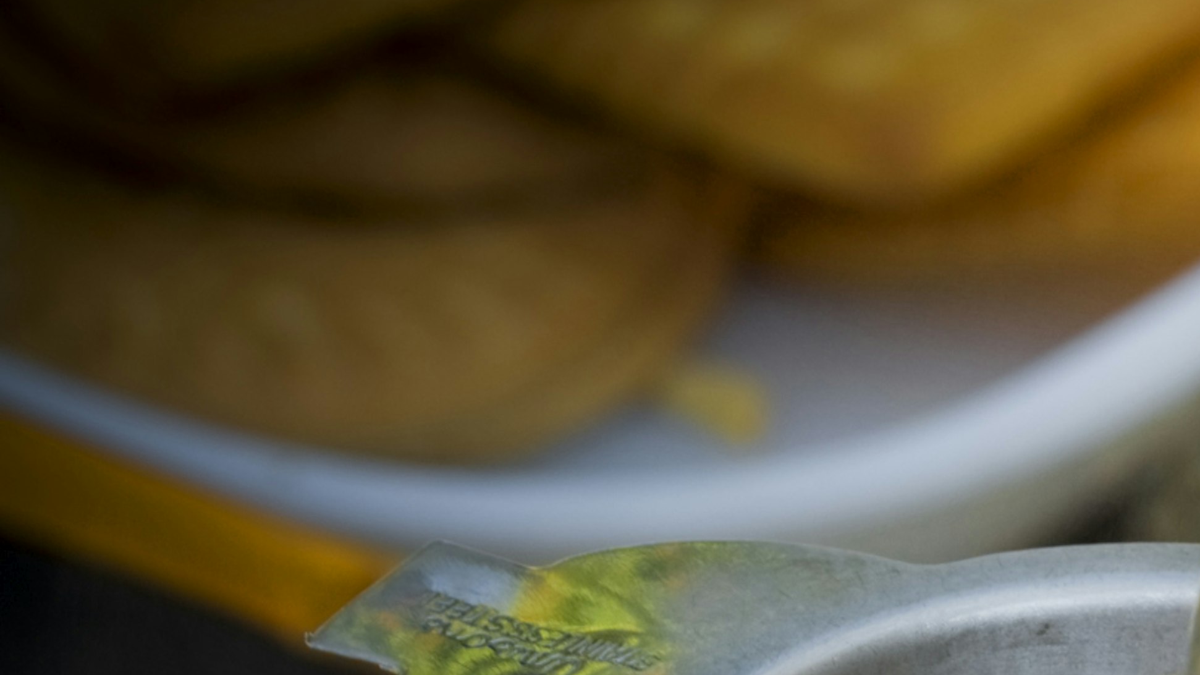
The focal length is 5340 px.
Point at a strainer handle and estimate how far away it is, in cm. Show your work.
Position in the image: (578, 658)
Edges: (336, 658), (905, 572)
Size in the image = √((905 - 336)² + (658 - 572)²) = 575 px
Actual size ≈ 3.4 cm
Depth = focal length · actual size / size in the image = 5340 · 3.4 / 575 = 31.6 cm
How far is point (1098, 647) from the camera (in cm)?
32.9
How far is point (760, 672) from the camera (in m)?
0.313
